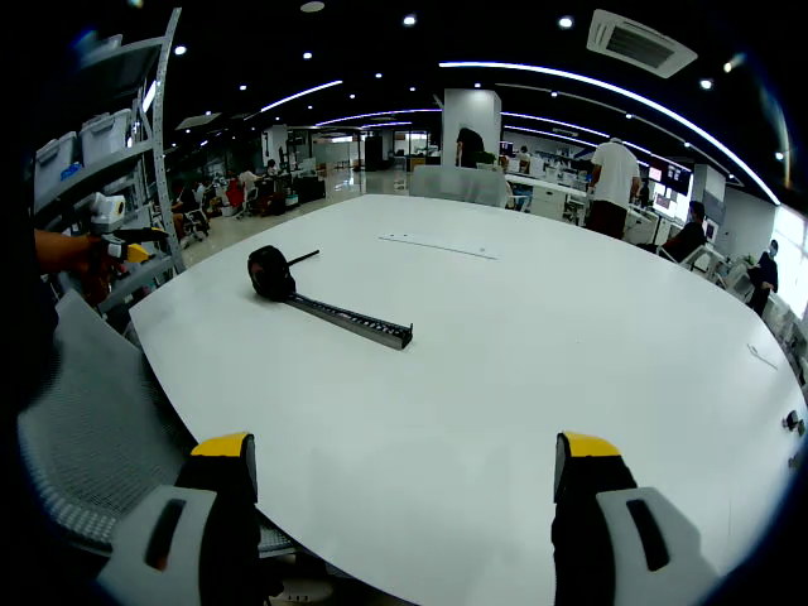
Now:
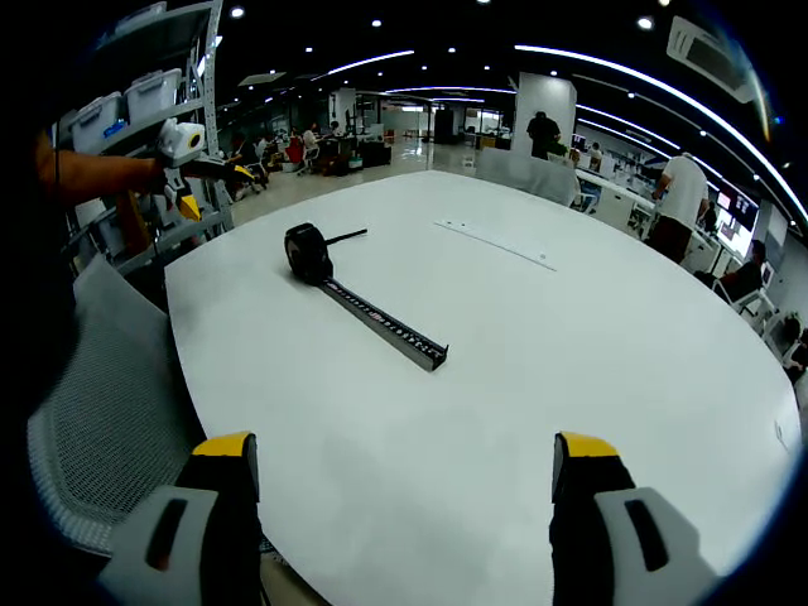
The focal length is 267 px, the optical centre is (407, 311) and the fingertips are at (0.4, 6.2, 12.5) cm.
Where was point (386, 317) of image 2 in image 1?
[352, 314]
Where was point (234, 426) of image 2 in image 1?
[229, 429]
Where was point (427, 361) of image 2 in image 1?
[395, 342]
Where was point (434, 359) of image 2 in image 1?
[402, 338]
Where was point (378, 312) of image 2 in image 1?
[344, 312]
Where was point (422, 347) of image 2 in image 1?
[389, 331]
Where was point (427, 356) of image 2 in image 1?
[395, 337]
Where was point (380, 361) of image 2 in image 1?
[353, 349]
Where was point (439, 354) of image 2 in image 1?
[406, 333]
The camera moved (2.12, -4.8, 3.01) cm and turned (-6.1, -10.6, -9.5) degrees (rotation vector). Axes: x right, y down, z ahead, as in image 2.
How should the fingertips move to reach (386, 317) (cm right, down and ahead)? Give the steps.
In image 1: (352, 314)
Lens distortion: small
Corrected for the turn = (352, 314) rotated by (6.1, 10.6, 9.5) degrees = (404, 281)
Disparity in y = 281 − 317 = -36 px
Pixels from centre = 281 − 311 = -30 px
Depth = (focal length × move down − pixels from centre × move ahead) / disparity = (267 × (-4.8) − (-30) × 3.01) / (-36) = (-1281.6 − (-90.3)) / (-36) = -1191.3 / (-36) = 33.1 cm
Right of the camera = (x − centre x) × depth / focal length = (386 − 407) × 33.1 / 267 = -2.6 cm
Down from the camera = (y − centre y) × depth / focal length = (317 − 311) × 33.1 / 267 = 0.7 cm
From the fingertips = (right, down, depth) − fingertips = (-2.6, 0.7, 33.1) − (0.4, 6.2, 12.5) = (-3.0, -5.5, 20.6) cm
Would the fingertips close on that exact spot? no
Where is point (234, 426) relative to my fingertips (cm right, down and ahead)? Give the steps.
In image 1: (229, 429)
Lens distortion: too large to triangulate
Depth ≈ 21.3 cm
Right of the camera ≈ -17.8 cm
Down from the camera ≈ 11.8 cm
From the fingertips = (right, down, depth) − fingertips = (-17.8, 11.8, 21.3) − (0.4, 6.2, 12.5) = (-18.2, 5.6, 8.8) cm
Would the fingertips close on that exact spot? no
